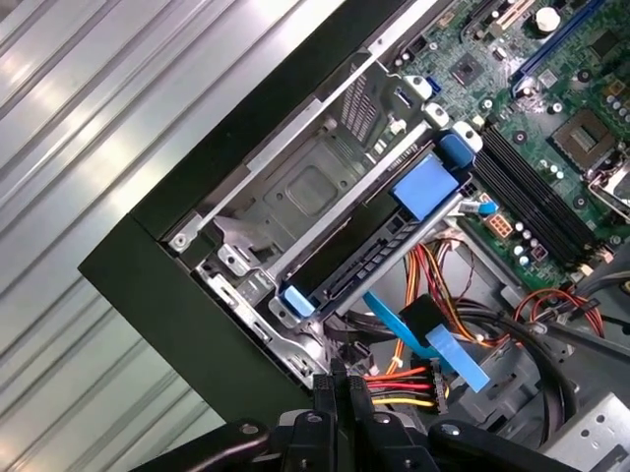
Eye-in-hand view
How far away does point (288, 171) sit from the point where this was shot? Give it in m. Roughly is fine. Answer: Point (288, 171) appears at a camera distance of 0.34 meters.
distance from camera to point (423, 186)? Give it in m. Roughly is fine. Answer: The distance between the lens and point (423, 186) is 0.19 meters.
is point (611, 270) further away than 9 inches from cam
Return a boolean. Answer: true
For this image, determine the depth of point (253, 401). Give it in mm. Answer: The camera sees point (253, 401) at a depth of 177 millimeters.
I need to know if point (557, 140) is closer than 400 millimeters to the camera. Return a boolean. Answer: true
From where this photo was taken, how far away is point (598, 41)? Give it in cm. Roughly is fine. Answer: In camera coordinates, point (598, 41) has a depth of 32 centimeters.
